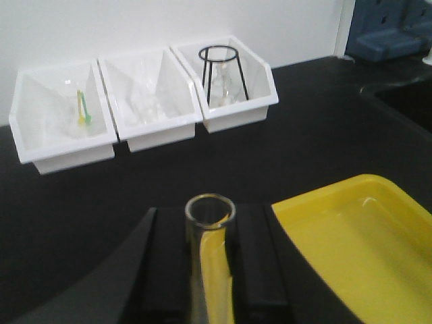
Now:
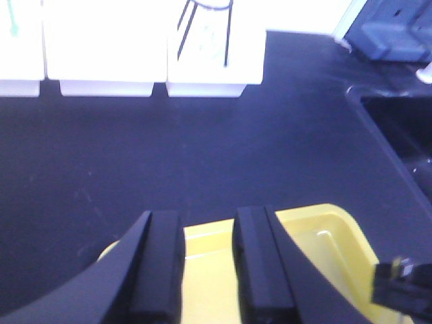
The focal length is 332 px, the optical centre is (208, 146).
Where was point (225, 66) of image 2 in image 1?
[247, 100]
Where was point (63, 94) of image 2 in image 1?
[131, 151]
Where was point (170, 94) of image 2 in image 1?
[209, 131]
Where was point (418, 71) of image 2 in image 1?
[423, 59]
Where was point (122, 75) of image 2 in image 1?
[170, 123]
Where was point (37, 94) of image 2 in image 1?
[113, 156]
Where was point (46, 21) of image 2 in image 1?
[111, 100]
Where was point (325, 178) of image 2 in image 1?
[358, 160]
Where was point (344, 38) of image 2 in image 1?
[345, 54]
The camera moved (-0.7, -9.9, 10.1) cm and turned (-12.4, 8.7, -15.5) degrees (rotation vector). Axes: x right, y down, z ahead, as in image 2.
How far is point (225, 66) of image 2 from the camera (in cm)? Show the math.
Same point in image 1: (247, 100)
Lens distortion: small
Corrected for the turn = (247, 100) rotated by (12.4, -8.7, 15.5) degrees = (219, 31)
Parallax in y = 31 − 66 = -35 px
Pixels from centre = 31 − 146 = -115 px
Depth = (focal length × move down − pixels from centre × move ahead) / parallax = (332 × (-9.9) − (-115) × 10.1) / (-35) = (-3286.8 − (-1161.5)) / (-35) = -2125.3 / (-35) = 60.7 cm
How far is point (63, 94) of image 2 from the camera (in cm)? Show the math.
Same point in image 1: (131, 151)
Lens distortion: small
Corrected for the turn = (131, 151) rotated by (12.4, -8.7, 15.5) degrees = (85, 48)
Parallax in y = 48 − 94 = -46 px
Pixels from centre = 48 − 146 = -98 px
Depth = (focal length × move down − pixels from centre × move ahead) / parallax = (332 × (-9.9) − (-98) × 10.1) / (-46) = (-3286.8 − (-989.8)) / (-46) = -2297 / (-46) = 49.9 cm
